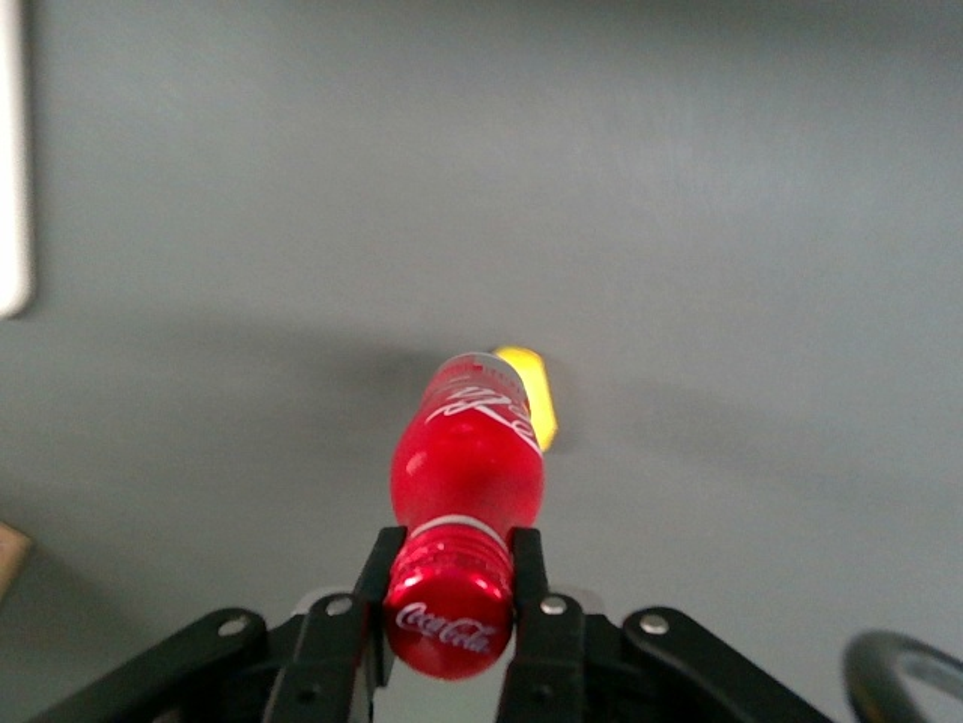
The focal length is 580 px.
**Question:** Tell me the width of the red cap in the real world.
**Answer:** 25 mm

